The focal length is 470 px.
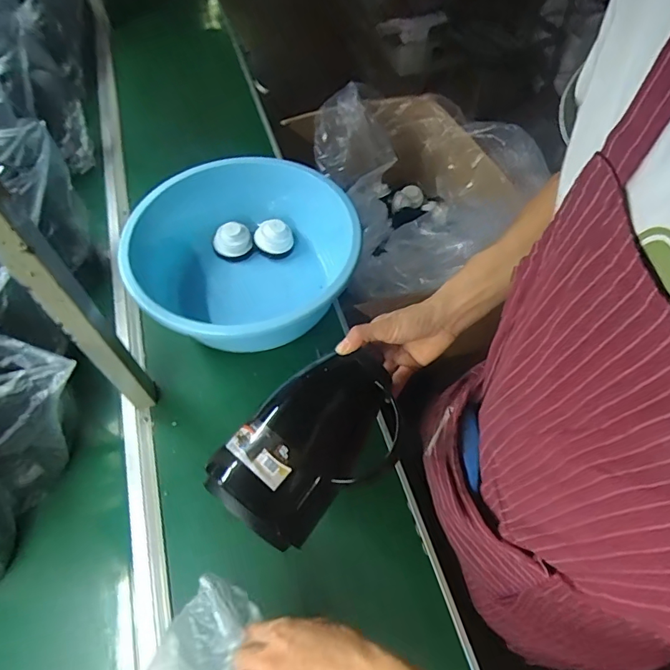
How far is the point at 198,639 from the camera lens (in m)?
0.464

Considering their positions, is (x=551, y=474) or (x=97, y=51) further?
(x=97, y=51)

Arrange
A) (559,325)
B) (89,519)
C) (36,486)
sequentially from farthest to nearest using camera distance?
1. (89,519)
2. (36,486)
3. (559,325)

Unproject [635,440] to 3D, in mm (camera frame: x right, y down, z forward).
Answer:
(152, 53, 238)

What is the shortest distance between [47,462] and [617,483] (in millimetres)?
657

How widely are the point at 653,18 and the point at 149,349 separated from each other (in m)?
0.726

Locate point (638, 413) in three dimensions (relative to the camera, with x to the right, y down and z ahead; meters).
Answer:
(0.152, 0.040, 0.236)

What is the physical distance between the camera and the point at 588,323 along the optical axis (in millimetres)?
267

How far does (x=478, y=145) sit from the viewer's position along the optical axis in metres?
1.044

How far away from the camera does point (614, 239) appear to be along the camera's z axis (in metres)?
0.240

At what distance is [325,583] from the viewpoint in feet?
1.988

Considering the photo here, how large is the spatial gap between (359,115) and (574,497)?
41.34 inches

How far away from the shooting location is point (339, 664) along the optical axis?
399mm

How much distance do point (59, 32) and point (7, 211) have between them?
2.960ft

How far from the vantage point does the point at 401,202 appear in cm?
124.8

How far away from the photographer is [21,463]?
1.927 feet

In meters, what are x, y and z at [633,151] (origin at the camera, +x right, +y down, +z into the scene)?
(0.144, -0.089, 0.228)

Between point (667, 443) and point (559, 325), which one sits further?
point (559, 325)

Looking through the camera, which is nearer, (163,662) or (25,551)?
(163,662)

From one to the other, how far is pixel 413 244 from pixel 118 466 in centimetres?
63.9

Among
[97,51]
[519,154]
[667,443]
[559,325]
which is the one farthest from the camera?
[97,51]

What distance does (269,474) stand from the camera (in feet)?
1.458

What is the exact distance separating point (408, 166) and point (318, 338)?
0.697 meters
